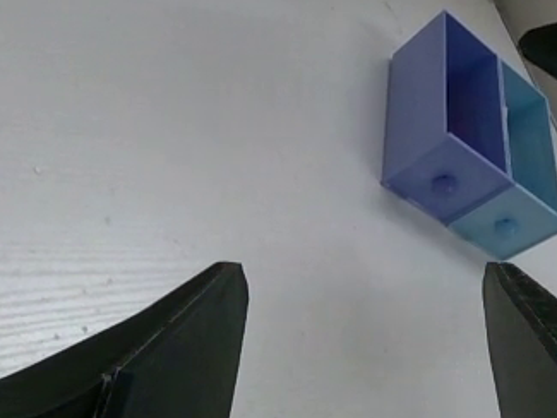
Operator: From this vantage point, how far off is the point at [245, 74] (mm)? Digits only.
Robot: 481
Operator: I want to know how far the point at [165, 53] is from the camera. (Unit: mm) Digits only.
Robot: 443
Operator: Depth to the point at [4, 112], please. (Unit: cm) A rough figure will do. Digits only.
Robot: 36
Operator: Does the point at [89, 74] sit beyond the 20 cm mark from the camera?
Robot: yes
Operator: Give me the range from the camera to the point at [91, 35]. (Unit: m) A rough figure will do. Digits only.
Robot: 0.41
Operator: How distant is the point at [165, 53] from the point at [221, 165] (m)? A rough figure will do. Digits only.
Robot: 0.08
